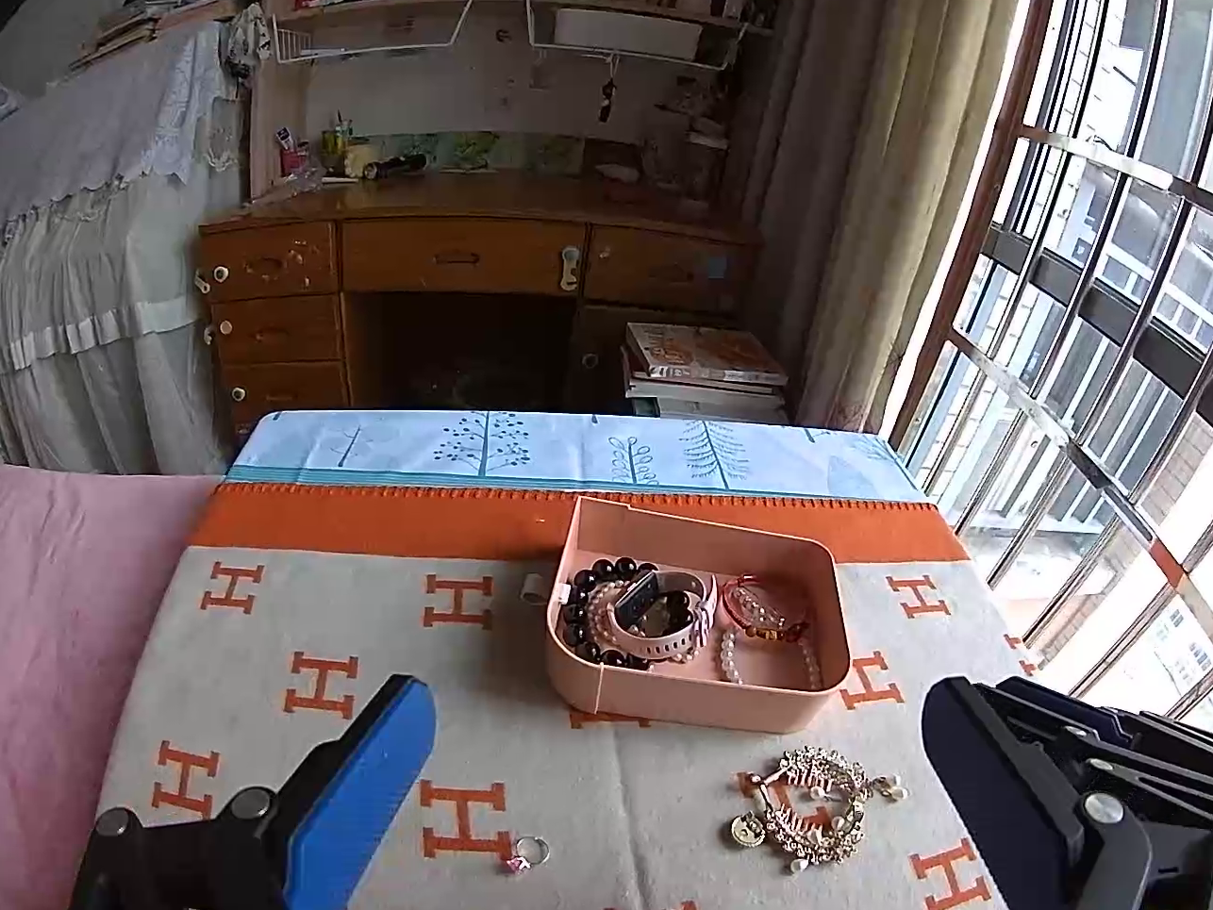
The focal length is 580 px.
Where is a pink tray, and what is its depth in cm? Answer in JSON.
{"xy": [775, 704], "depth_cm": 30.1}
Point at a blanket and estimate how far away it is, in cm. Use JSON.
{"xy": [463, 736], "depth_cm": 28.6}
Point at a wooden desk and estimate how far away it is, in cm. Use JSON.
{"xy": [469, 255], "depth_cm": 95.8}
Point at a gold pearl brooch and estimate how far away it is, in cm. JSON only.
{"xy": [813, 808], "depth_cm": 28.8}
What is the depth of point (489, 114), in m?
1.174
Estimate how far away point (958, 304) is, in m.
0.835
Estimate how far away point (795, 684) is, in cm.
34.8
